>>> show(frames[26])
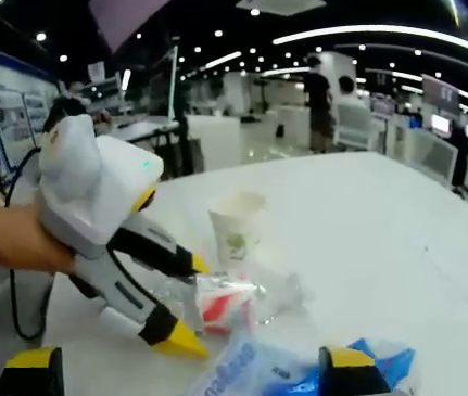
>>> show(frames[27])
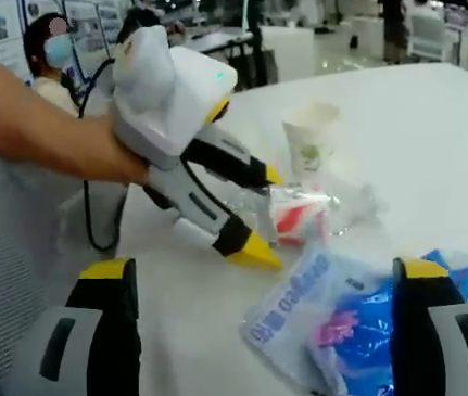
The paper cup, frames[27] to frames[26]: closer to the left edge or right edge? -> Left edge.
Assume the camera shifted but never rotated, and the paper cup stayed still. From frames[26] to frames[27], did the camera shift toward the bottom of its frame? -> Yes.
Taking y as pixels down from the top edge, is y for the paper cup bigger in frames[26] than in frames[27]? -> Yes.
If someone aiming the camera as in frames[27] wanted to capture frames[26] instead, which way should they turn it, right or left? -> Right.
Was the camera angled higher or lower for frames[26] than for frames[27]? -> Higher.
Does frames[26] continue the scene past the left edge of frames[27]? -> No.
